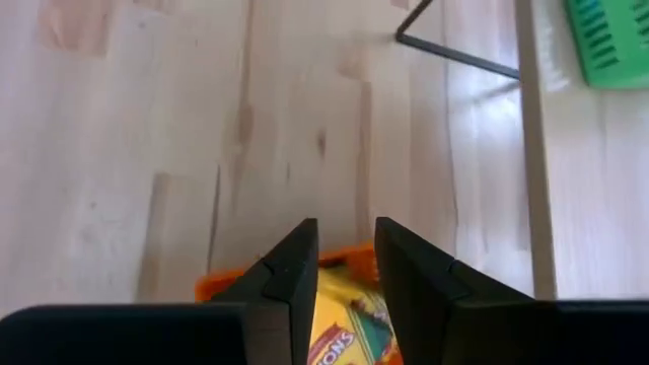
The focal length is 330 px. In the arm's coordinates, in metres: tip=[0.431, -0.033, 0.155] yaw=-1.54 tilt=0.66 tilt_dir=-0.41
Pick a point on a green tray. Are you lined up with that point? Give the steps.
Green tray: pixel (609, 21)
Going straight down, the gripper lands at: (272, 250)
Error right in the image ≈ 0.157 m
Error up in the image ≈ 0.123 m
Image right, in the arm's axes = (cos(yaw), sin(yaw)) = (cos(-1.54), sin(-1.54)) = (0.031, -1.000)
Image up, in the arm's axes = (-sin(yaw), cos(yaw)) = (1.000, 0.031)
Move = error right × image right + error up × image up = 0.157 × (0.031, -1.000) + 0.123 × (1.000, 0.031) = (0.128, -0.153) m
Target = tip + move = (0.431, -0.033) + (0.128, -0.153) = (0.559, -0.186) m
Distance to move = √(0.128² + (-0.153)²) = 0.199 m
Lined up (within 0.02 m)? 0.199 ≥ 0.02, so no
